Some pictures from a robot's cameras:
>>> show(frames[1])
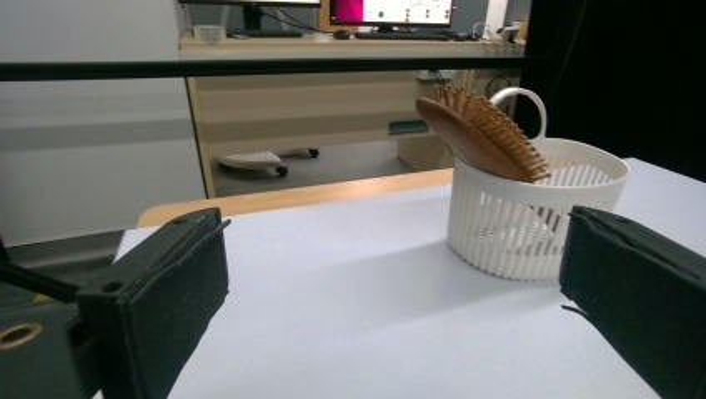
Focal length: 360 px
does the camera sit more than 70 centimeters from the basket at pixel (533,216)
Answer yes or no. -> No.
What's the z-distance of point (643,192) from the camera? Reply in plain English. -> Estimated at 52.0 centimeters.
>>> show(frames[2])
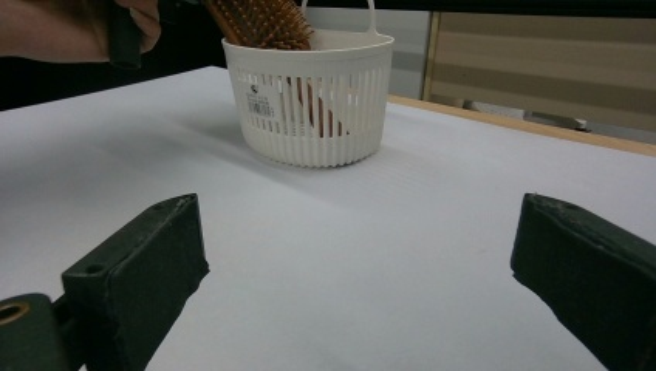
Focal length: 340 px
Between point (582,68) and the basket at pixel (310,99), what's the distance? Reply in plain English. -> Around 127.3 centimeters, point to point.
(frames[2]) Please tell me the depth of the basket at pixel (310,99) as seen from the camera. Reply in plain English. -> Roughly 26.8 centimeters.
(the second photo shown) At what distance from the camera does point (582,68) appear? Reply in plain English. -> It's 113.0 centimeters away.
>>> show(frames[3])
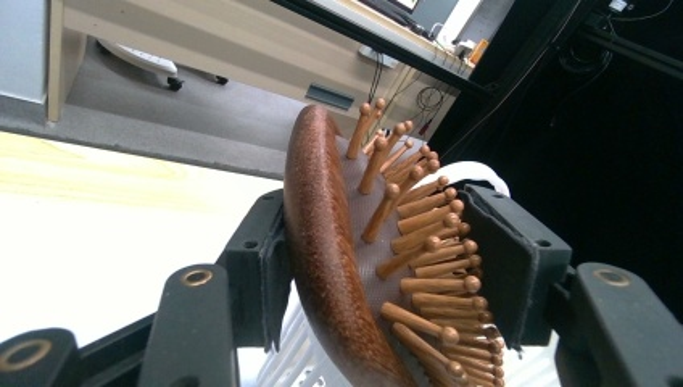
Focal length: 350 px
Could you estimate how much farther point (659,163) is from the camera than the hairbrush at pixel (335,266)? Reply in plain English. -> Around 97.3 centimeters deeper.
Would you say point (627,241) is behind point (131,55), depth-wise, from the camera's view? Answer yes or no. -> No.
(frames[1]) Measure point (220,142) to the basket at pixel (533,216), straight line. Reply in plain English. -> Somewhere around 132.3 centimeters.
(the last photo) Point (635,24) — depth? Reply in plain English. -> 111.0 centimeters from the camera.
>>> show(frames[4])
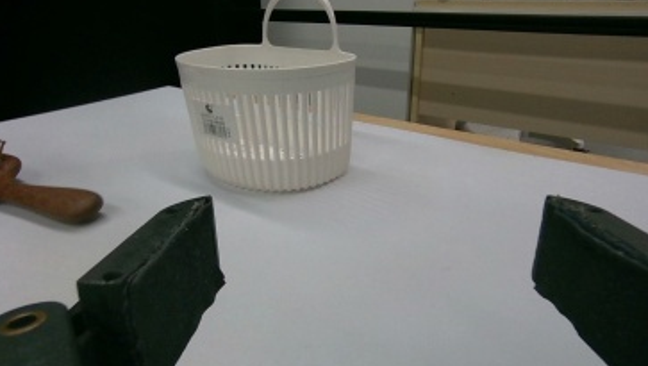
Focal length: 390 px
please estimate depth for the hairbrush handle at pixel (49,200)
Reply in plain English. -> It's roughly 28.7 centimeters from the lens.
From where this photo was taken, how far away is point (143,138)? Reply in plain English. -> Close to 45.9 centimeters.
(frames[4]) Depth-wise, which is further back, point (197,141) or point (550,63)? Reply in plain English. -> Looks like point (550,63).
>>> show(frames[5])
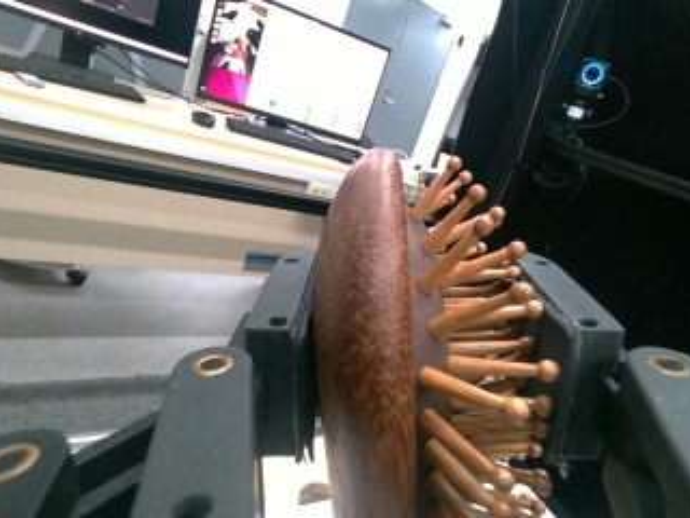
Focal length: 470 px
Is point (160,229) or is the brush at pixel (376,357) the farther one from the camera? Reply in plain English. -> Point (160,229) is further away.
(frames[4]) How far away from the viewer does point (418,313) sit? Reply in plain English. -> Its depth is about 19.8 centimeters.
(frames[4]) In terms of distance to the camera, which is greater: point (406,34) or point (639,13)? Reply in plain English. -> Point (406,34) is further.
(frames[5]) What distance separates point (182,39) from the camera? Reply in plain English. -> About 146.6 centimeters.
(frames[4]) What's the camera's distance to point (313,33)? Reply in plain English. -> 166.1 centimeters, roughly.
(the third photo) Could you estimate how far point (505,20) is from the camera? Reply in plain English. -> I'd estimate 116.1 centimeters.
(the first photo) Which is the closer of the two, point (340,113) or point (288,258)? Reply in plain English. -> The closer one is point (288,258).
